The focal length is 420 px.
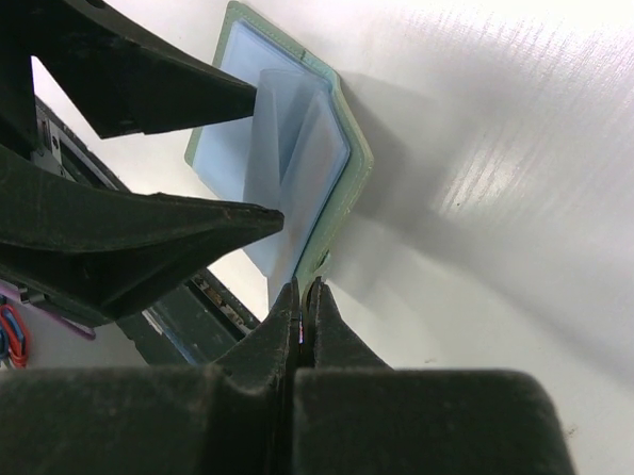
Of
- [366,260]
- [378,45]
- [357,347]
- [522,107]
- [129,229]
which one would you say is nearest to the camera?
[357,347]

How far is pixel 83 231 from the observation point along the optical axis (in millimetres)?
106

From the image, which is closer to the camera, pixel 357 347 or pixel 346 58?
pixel 357 347

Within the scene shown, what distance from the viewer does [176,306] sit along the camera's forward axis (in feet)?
1.147

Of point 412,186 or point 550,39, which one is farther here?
point 412,186

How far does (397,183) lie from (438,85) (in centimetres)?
4.5

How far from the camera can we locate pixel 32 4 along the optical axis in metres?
0.130

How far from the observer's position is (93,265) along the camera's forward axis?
5.74 inches

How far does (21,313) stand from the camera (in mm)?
673

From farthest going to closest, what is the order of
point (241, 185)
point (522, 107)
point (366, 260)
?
point (241, 185), point (366, 260), point (522, 107)

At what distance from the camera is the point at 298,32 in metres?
0.203

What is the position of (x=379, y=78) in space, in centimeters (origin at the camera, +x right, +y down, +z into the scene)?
(2.8, -7.0, 18.2)

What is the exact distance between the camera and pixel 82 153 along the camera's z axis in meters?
0.390

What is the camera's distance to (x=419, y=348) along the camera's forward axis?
0.670 ft

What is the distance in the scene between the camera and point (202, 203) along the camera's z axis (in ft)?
0.489

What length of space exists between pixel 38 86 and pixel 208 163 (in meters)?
0.274

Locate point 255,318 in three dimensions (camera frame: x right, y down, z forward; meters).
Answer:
(-0.043, 0.057, 0.296)

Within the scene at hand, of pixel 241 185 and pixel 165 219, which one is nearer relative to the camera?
pixel 165 219

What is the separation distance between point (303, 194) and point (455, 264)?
0.073 metres

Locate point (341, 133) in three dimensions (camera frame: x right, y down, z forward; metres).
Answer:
(0.009, -0.038, 0.151)

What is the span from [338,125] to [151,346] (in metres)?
0.322

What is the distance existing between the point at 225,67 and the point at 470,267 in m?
0.167
